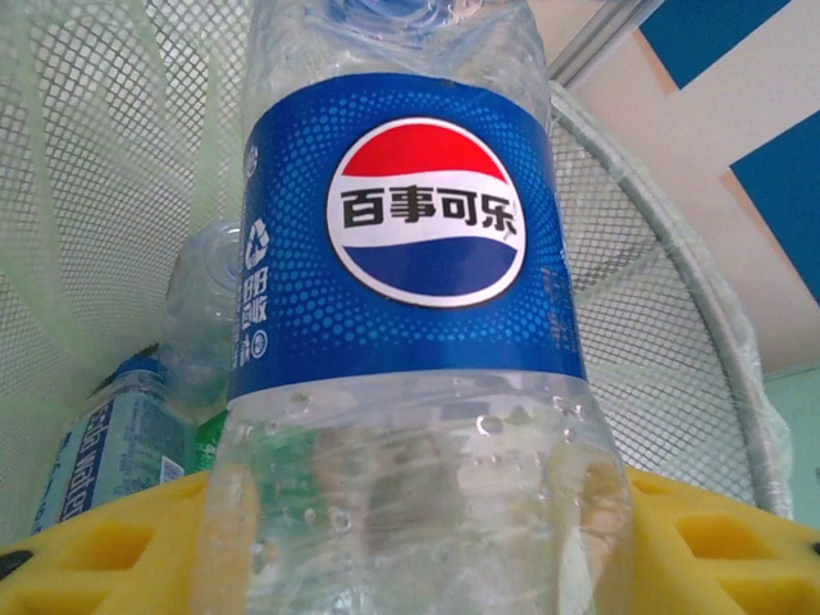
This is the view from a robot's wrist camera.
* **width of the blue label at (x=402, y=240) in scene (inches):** 1.9
